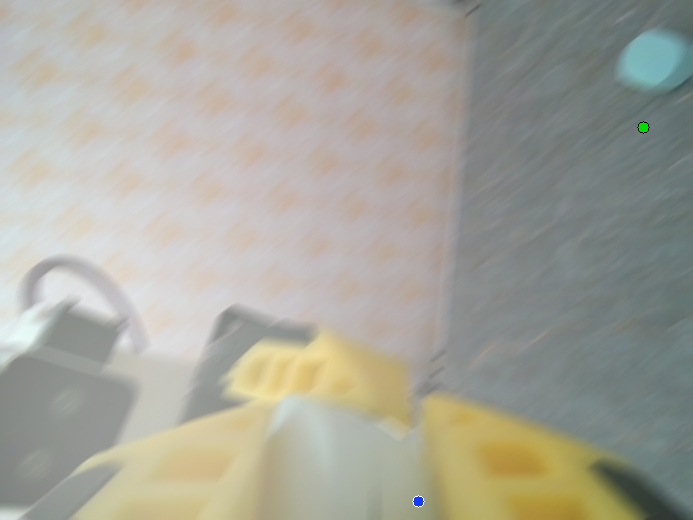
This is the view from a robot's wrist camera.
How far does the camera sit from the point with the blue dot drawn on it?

~2.8 inches

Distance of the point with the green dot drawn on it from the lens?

~15.1 inches

